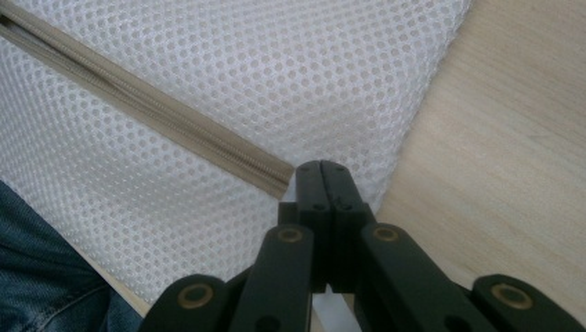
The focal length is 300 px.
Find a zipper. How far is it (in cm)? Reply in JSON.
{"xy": [167, 115], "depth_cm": 10.7}
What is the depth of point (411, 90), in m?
0.11
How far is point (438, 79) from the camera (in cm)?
11.0
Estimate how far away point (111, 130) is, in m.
0.12
